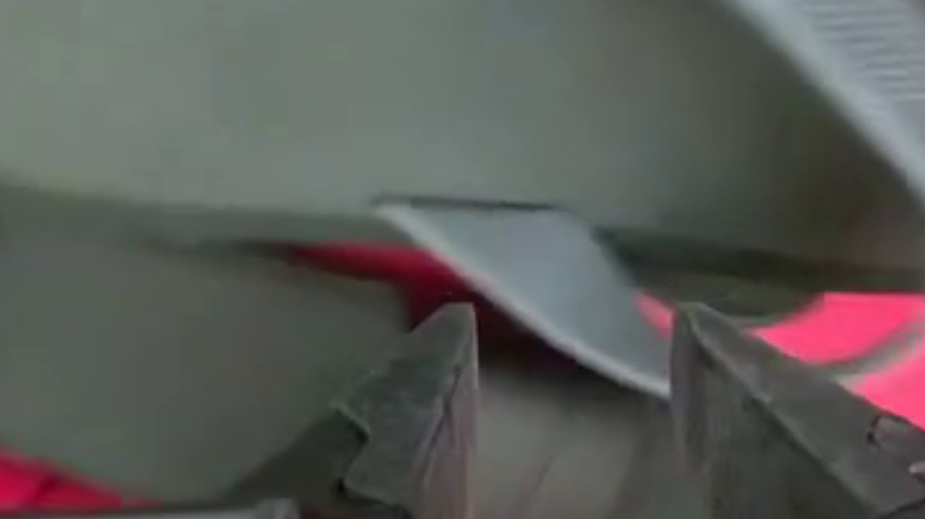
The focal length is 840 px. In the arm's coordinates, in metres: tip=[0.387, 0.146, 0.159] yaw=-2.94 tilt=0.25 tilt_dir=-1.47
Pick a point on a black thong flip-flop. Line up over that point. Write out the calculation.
Black thong flip-flop: at (577, 37)
Where the gripper would land: (547, 262)
Gap right in the image ≈ 0.005 m
Gap up in the image ≈ 0.043 m
Image right, in the arm's axes = (cos(yaw), sin(yaw)) = (cos(-2.94), sin(-2.94)) = (-0.980, -0.200)
Image up, in the arm's axes = (-sin(yaw), cos(yaw)) = (0.200, -0.980)
Move = gap right × image right + gap up × image up = 0.005 × (-0.980, -0.200) + 0.043 × (0.200, -0.980) = (0.004, -0.043) m
Target = tip + move = (0.387, 0.146) + (0.004, -0.043) = (0.391, 0.103) m
Distance to move = √(0.004² + (-0.043)²) = 0.043 m
Lined up before moving (within 0.02 m)? 0.043 ≥ 0.02, so no
